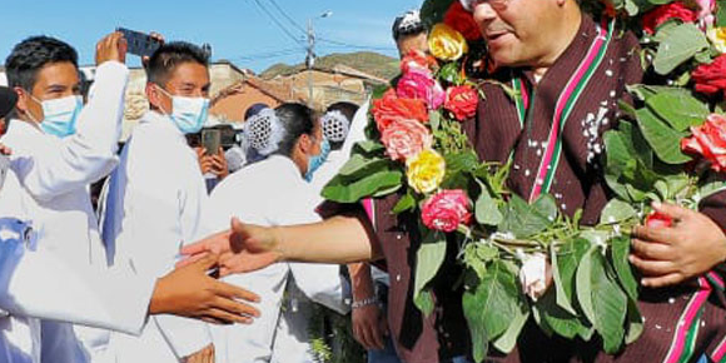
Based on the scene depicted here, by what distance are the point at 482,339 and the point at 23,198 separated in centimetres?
222

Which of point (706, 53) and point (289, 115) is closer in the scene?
point (706, 53)

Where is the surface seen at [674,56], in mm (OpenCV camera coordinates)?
(853, -342, 3224)

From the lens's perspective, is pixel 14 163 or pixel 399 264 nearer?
pixel 399 264

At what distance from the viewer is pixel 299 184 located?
5.90 m

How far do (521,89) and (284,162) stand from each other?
270cm

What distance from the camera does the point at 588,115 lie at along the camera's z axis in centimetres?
323

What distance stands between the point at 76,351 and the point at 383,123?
7.01ft

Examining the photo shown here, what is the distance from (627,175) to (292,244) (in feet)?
3.09

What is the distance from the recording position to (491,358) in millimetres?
3281

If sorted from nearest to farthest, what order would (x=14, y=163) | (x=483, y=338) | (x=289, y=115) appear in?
1. (x=483, y=338)
2. (x=14, y=163)
3. (x=289, y=115)

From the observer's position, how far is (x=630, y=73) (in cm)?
330

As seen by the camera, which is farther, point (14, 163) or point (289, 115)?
point (289, 115)

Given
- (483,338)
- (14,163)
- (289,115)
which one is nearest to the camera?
(483,338)

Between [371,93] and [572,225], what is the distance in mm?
998

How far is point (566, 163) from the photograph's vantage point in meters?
3.28

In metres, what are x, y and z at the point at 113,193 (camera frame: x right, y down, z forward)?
(-1.19, 0.05, 5.18)

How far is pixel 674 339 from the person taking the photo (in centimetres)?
313

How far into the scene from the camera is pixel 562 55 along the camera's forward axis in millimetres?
3349

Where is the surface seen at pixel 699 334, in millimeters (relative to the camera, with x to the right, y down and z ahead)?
(927, 431, 3201)

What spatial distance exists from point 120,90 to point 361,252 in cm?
157

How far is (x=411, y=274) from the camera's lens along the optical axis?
331 centimetres

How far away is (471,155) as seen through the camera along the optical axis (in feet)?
10.8
